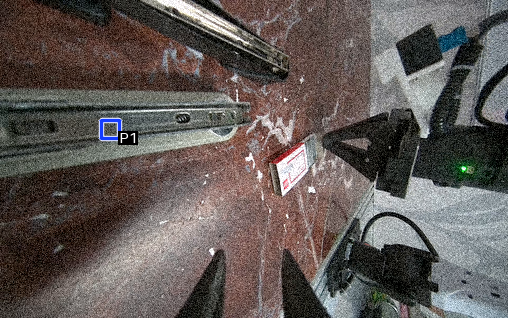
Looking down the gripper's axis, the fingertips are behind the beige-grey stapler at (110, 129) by seventeen millimetres.
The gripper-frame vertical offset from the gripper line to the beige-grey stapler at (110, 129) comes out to sixty-two millimetres up.
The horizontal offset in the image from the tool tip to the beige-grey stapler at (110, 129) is sixty-four millimetres left.
